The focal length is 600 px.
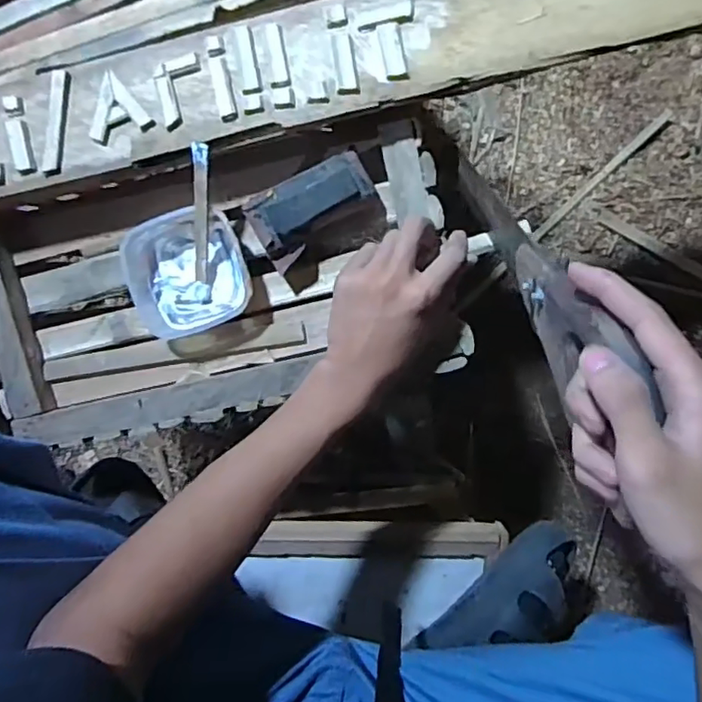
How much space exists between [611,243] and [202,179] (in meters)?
0.628

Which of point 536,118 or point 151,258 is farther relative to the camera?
point 536,118

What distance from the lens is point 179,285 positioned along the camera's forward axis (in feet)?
1.679

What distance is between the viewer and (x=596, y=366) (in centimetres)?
27.9

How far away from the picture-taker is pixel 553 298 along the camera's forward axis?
1.106 ft

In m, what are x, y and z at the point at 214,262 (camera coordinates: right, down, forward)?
(-0.115, -0.074, 0.504)

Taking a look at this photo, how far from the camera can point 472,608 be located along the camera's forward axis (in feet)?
2.083

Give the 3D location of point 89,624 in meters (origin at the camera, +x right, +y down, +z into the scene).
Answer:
(-0.144, 0.150, 0.326)

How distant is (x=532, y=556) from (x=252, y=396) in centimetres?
37.4

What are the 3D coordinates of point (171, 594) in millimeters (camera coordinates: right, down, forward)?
(-105, 142, 347)

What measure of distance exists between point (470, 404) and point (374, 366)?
0.514m

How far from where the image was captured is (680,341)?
27.5cm

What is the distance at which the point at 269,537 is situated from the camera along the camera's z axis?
2.149 feet

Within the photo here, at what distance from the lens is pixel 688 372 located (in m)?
0.270

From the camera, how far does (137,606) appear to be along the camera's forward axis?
0.336 m

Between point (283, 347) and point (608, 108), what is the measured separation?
2.092 ft

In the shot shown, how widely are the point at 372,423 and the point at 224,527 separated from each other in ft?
1.568

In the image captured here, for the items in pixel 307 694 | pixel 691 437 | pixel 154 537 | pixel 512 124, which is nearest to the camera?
pixel 691 437

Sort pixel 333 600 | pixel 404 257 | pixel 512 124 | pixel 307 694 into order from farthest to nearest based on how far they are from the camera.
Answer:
pixel 512 124 > pixel 333 600 > pixel 307 694 > pixel 404 257

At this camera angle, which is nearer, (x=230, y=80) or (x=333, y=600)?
(x=230, y=80)

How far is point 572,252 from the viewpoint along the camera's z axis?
0.858 meters

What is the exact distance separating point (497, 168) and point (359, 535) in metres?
0.540

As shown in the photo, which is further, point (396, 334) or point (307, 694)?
point (307, 694)
